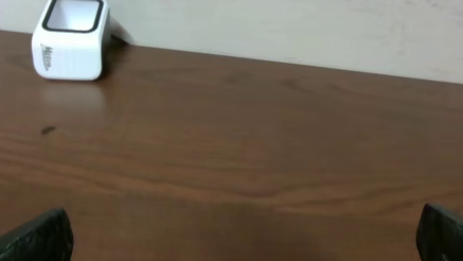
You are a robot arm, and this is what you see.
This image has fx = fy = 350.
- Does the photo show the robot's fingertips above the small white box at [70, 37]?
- nope
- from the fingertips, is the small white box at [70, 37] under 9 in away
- nope
